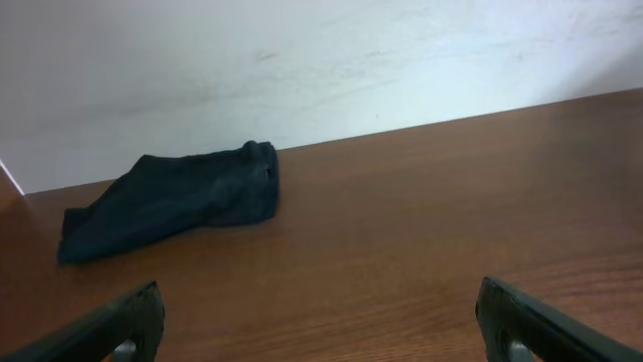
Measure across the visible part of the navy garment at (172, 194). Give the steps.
True size ≈ 31.6 cm
Edges: (64, 219), (277, 171)
Apparent size = sqrt((277 - 64)^2 + (219 - 171)^2) = 218 px
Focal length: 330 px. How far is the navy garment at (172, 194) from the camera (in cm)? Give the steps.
Depth = focal length * true size / apparent size = 330 * 31.6 / 218 = 47.8 cm
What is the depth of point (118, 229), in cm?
43.2
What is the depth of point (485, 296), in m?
0.092
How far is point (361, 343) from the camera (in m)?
0.267
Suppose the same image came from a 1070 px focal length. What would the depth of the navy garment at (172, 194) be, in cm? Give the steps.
Depth = focal length * true size / apparent size = 1070 * 31.6 / 218 = 155.1 cm
